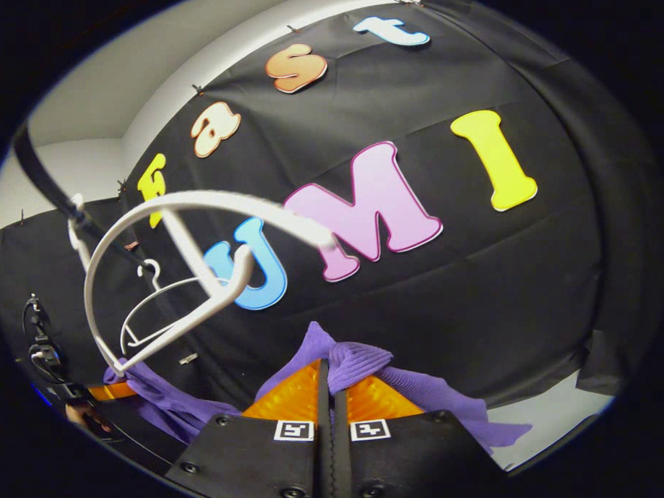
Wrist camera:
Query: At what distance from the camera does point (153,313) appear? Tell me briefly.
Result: It's roughly 85 cm from the lens.
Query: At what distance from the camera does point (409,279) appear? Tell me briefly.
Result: It's roughly 55 cm from the lens.
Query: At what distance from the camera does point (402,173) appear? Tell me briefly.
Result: It's roughly 52 cm from the lens.
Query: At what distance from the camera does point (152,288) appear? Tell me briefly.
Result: It's roughly 86 cm from the lens.
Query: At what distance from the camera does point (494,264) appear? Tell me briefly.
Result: It's roughly 49 cm from the lens.
